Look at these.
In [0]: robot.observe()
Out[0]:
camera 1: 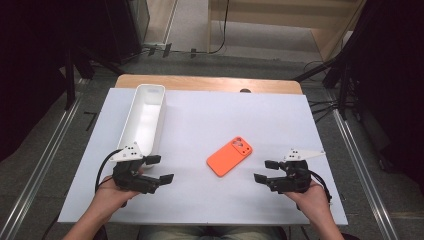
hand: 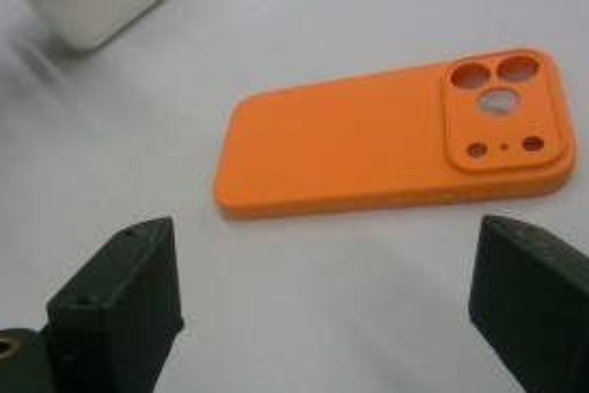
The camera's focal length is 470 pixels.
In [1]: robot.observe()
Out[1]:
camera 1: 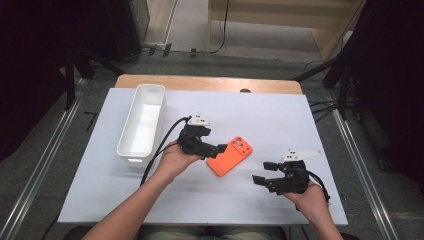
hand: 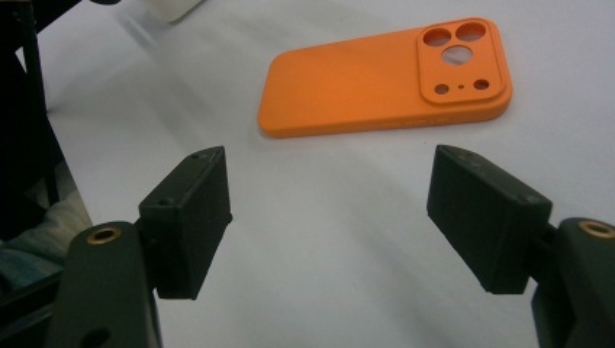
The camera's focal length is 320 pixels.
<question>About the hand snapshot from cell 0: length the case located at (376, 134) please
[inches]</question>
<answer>About 6.0 in, I think.</answer>
